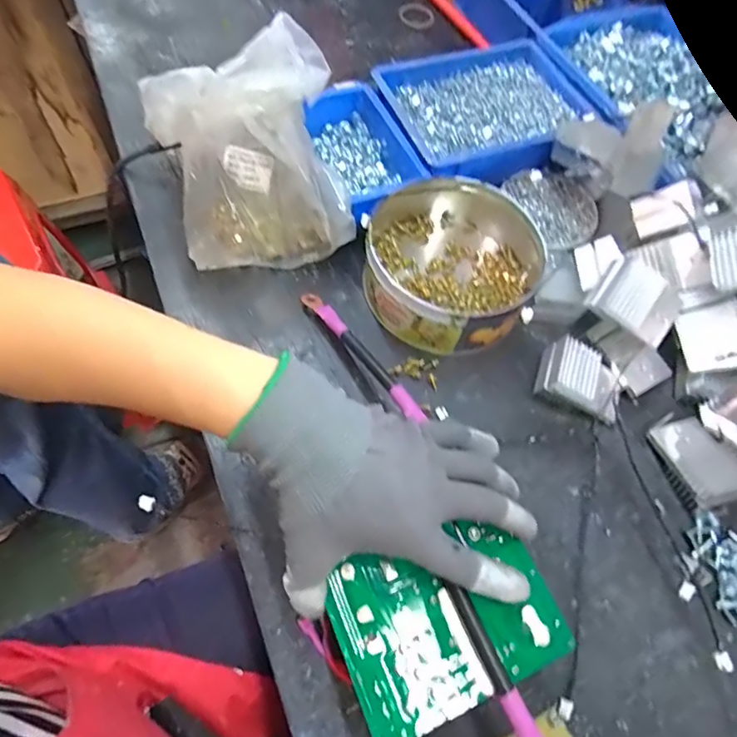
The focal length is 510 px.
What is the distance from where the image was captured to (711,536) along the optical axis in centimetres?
38.3

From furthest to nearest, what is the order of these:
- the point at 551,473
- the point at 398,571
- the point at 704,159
the point at 704,159
the point at 551,473
the point at 398,571

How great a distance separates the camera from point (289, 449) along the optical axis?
249mm

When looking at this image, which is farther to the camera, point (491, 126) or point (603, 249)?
point (491, 126)

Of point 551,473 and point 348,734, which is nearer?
point 348,734

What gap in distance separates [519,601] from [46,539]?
1.059 m

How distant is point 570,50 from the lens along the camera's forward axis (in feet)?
1.842

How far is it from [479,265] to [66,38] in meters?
1.046

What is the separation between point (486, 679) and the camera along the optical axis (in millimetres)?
275

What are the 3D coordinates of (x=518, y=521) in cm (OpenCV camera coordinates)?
(8.7, 8.9, 29.7)

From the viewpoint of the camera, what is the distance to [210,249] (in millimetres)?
456

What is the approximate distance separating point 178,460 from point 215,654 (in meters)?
0.698

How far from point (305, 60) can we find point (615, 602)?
455 mm

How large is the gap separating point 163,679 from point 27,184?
3.988ft

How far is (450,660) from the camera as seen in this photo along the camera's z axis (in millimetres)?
279

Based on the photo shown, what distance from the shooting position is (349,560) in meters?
0.298

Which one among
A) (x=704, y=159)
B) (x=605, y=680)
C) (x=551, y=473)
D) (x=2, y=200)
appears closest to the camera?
(x=605, y=680)

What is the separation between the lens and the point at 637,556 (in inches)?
14.94

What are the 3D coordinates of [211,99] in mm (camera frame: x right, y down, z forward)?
(-107, -184, 349)

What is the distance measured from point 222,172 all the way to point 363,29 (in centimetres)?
38.8

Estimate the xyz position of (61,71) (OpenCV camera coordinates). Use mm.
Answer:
(-634, -615, 1057)

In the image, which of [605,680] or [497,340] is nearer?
[605,680]

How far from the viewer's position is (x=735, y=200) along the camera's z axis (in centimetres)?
45.0
